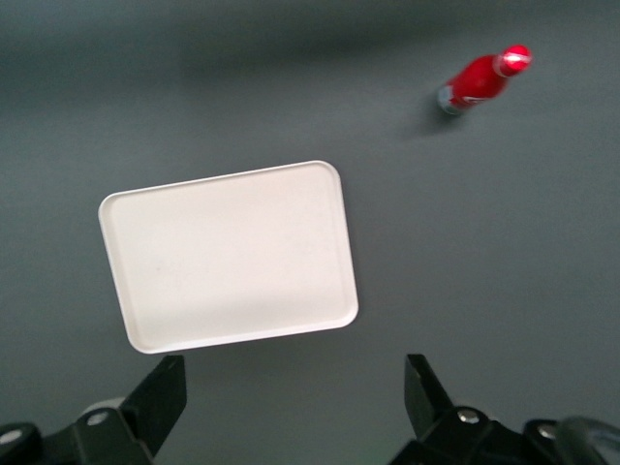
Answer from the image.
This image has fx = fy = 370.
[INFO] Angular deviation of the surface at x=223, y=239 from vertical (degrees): 90
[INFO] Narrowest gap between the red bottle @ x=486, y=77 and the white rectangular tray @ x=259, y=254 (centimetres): 17.8
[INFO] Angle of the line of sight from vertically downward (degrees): 8
